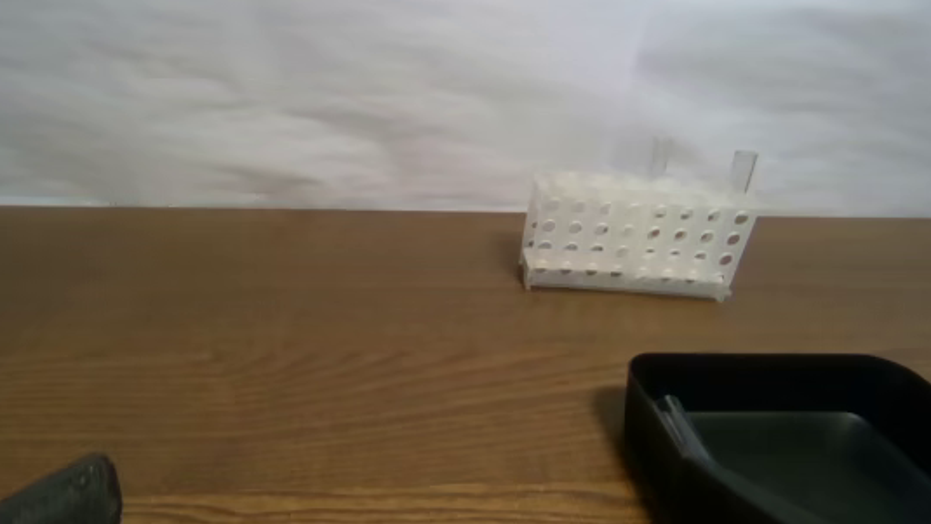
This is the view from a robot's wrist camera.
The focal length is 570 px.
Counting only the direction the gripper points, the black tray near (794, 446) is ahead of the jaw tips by 19.8 centimetres.
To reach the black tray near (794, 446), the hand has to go right.
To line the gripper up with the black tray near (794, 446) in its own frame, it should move 24.2 centimetres right and 16.7 centimetres down.
